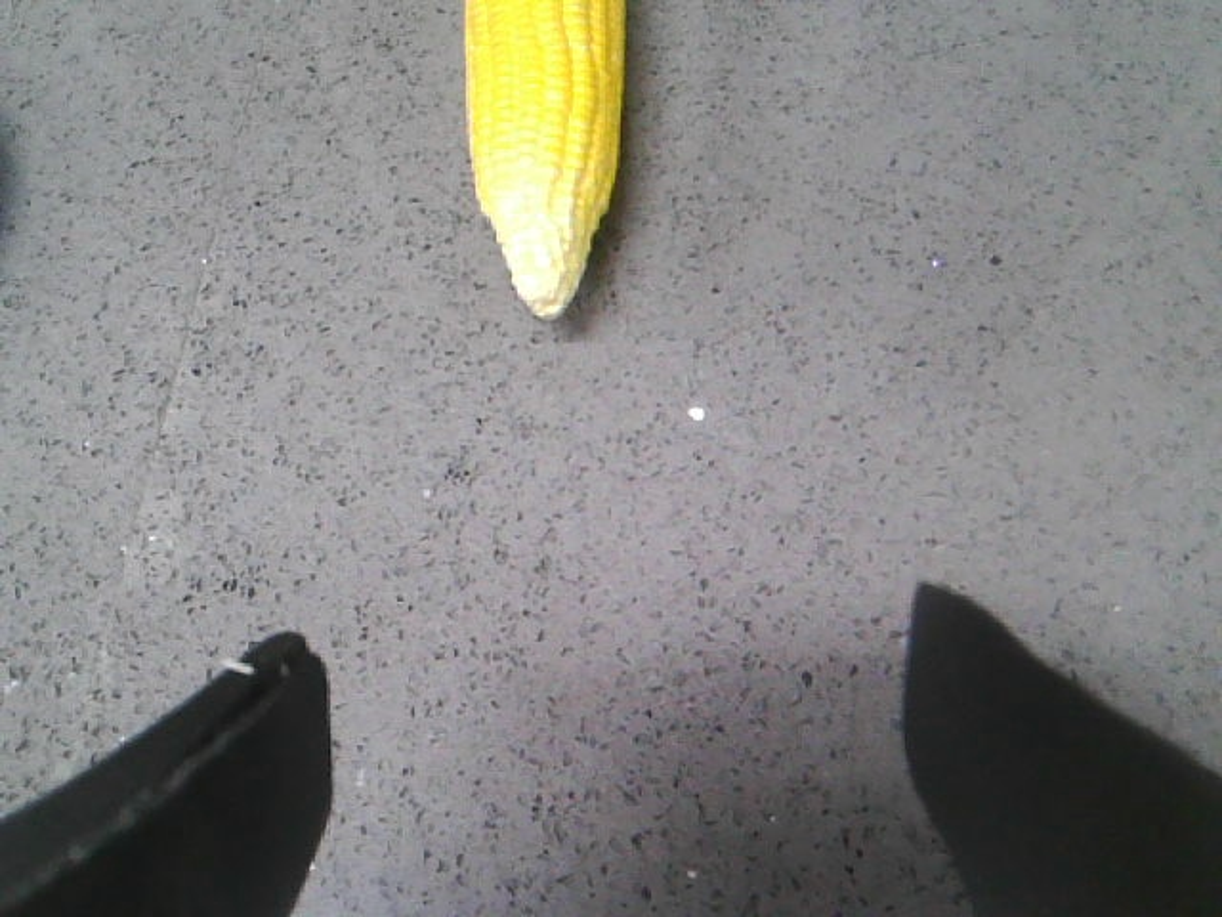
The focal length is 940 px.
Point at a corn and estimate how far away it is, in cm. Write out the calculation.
Pixel: (545, 58)
Edge pixels: (472, 159), (615, 159)
Apparent span = 615 - 472 = 143 px
Physical span: about 4.0 cm
Depth = focal length * physical span / apparent span = 940 * 4.0 / 143 = 26.3 cm
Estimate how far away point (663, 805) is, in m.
0.219
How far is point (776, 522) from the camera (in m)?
0.248
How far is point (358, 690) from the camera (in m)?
0.232
